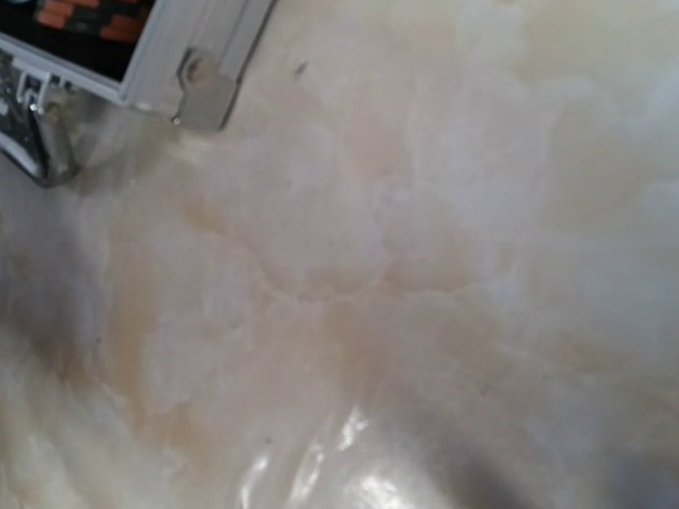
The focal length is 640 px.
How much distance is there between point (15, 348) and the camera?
8.61 inches

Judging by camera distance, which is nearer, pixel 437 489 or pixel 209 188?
pixel 437 489

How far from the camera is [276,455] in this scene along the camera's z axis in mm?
148

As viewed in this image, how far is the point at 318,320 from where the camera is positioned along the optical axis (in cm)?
14.6

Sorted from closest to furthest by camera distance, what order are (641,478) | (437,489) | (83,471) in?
(641,478), (437,489), (83,471)

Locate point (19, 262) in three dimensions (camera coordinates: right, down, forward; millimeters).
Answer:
(-119, 3, 223)

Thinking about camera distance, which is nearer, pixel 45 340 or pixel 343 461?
pixel 343 461

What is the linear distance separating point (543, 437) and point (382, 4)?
10.2 centimetres

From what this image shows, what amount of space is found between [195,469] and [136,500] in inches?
1.10

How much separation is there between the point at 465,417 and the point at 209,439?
0.232ft

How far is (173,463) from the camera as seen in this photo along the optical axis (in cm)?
16.7

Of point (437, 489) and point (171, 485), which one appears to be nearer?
point (437, 489)

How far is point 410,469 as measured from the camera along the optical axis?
12.9 cm

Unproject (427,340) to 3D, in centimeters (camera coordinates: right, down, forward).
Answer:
(1.8, 1.8, 13.1)

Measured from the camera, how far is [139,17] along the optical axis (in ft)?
0.49

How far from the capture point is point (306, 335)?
0.15 metres

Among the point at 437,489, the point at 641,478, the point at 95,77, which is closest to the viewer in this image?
the point at 641,478

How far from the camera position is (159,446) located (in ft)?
0.56

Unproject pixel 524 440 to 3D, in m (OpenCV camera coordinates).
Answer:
(0.035, 0.035, 0.117)

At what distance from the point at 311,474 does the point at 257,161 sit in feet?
0.26

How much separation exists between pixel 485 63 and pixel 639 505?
0.09 metres

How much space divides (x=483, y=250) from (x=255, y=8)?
8.8 cm

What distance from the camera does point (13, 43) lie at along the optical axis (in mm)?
180
